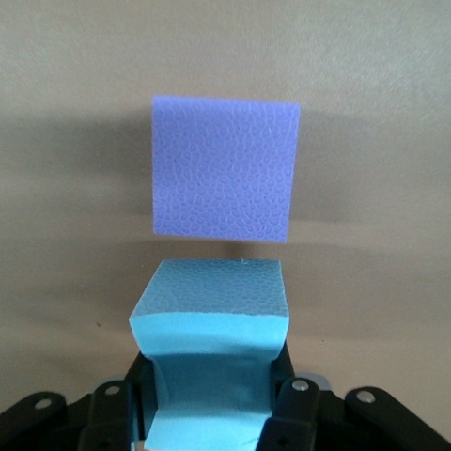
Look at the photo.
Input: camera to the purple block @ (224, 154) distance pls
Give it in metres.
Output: Maybe 0.147 metres.
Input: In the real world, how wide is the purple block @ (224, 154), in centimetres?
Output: Roughly 5.8 centimetres.
